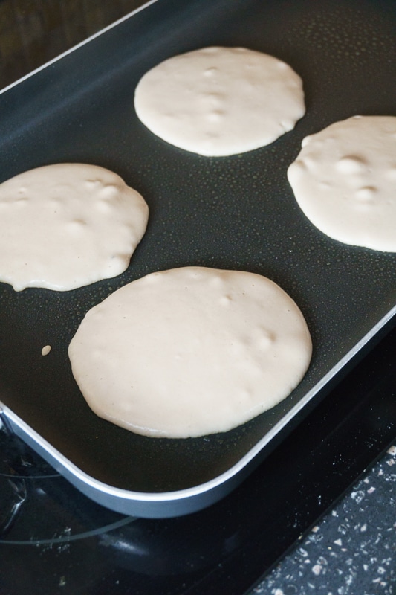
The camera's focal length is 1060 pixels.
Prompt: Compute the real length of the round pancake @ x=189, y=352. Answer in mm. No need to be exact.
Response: close to 112 mm

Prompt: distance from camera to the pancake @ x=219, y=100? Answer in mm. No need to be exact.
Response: About 617 mm from the camera.

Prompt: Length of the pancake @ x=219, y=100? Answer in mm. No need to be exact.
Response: Approximately 98 mm.

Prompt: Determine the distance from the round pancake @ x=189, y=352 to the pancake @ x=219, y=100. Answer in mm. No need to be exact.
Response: approx 181 mm

